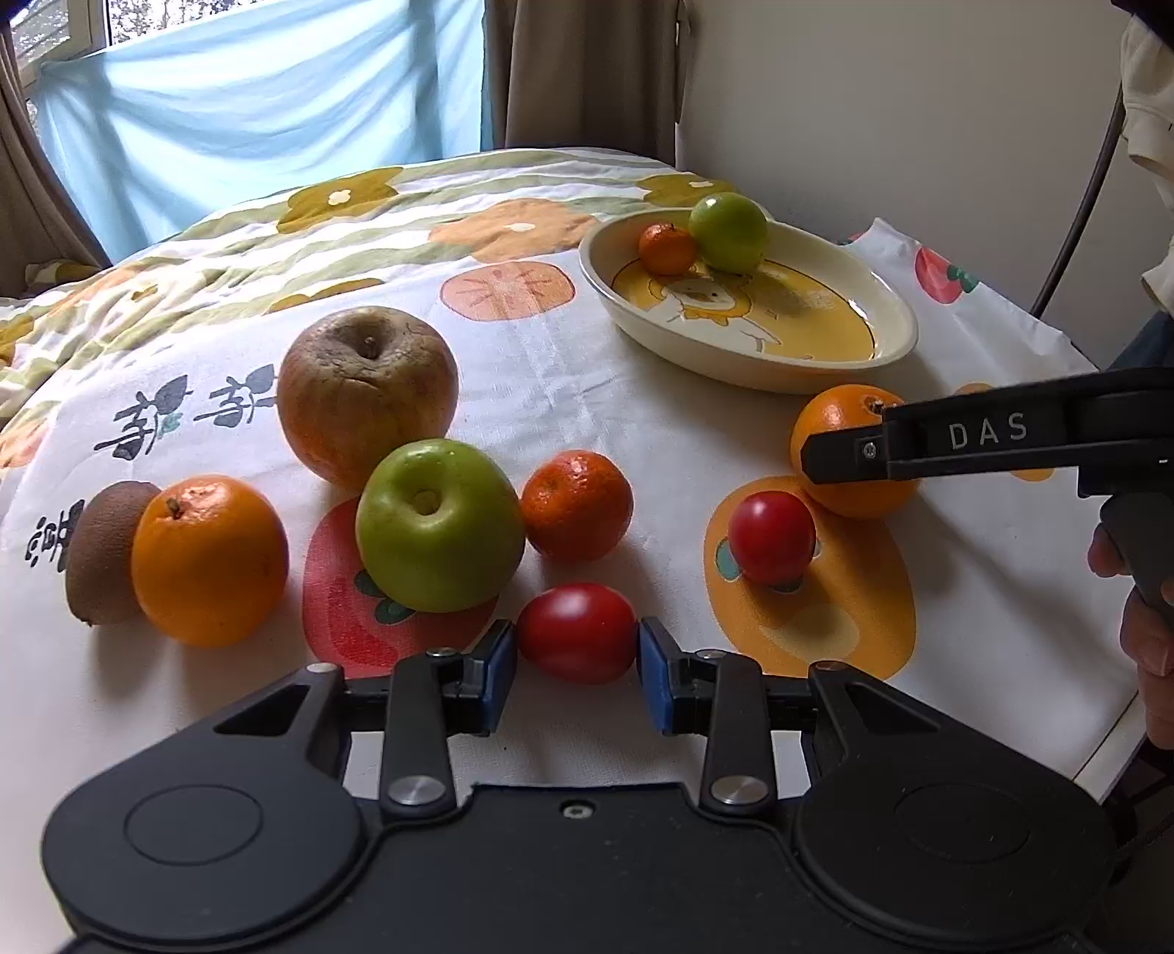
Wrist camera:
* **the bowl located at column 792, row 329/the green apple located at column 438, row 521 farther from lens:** bowl
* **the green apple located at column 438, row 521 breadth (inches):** 1.9
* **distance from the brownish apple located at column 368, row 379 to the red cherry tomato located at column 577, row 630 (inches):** 4.2
